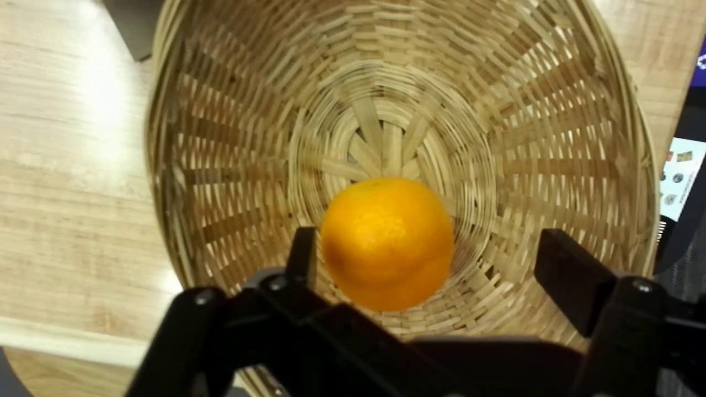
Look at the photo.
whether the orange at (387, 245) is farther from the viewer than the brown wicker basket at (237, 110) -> nope
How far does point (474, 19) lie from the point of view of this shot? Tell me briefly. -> Approximately 16.2 cm.
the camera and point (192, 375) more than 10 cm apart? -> nope
